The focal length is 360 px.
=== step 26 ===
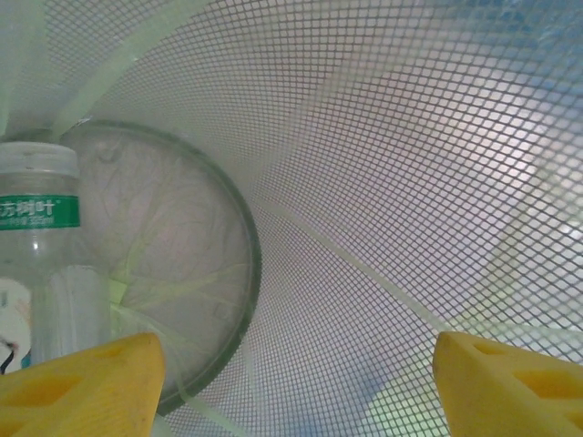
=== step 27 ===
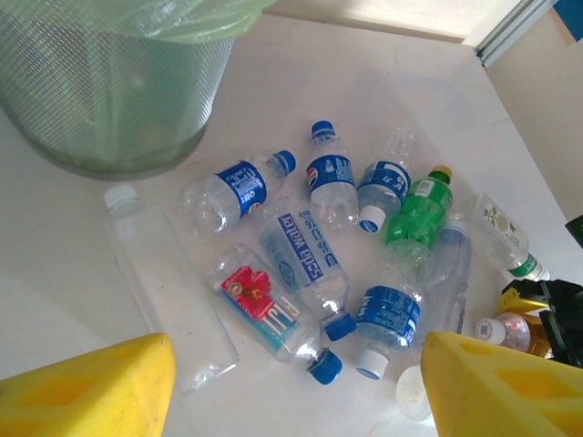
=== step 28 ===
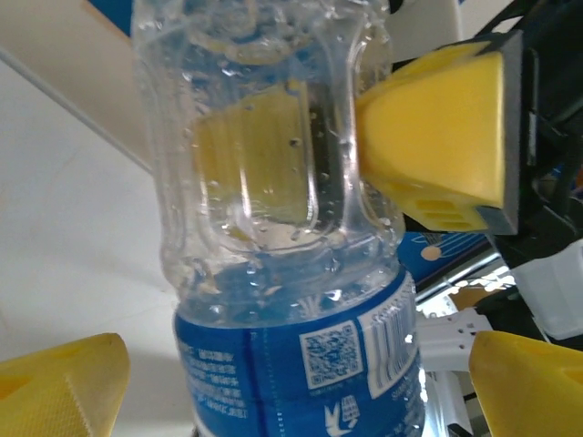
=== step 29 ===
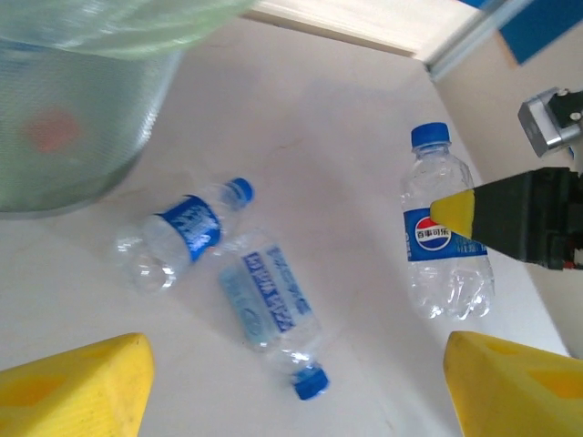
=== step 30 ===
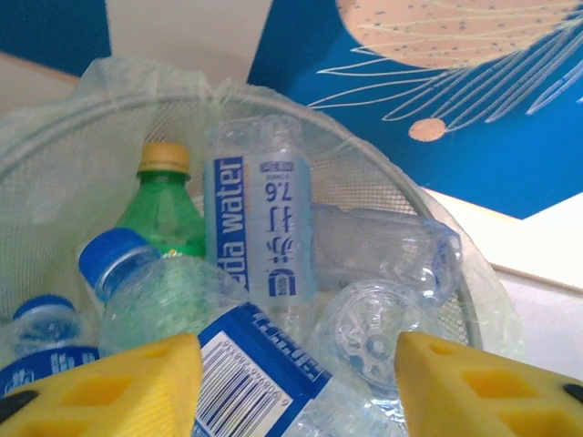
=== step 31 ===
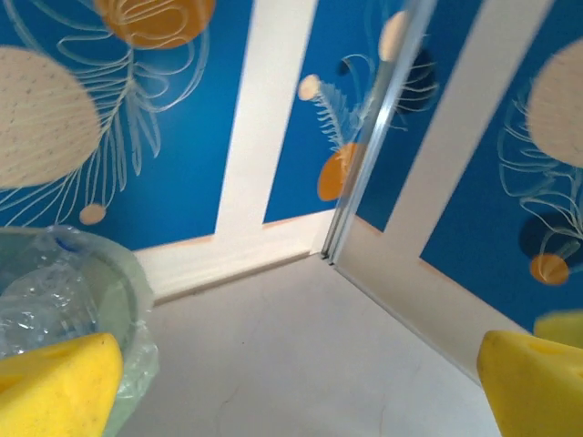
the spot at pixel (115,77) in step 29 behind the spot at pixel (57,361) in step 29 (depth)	11.7 centimetres
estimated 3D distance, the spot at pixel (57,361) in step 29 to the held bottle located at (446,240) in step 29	25.6 centimetres
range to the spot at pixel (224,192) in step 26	29.1 centimetres
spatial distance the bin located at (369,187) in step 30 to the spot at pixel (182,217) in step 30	11.4 centimetres
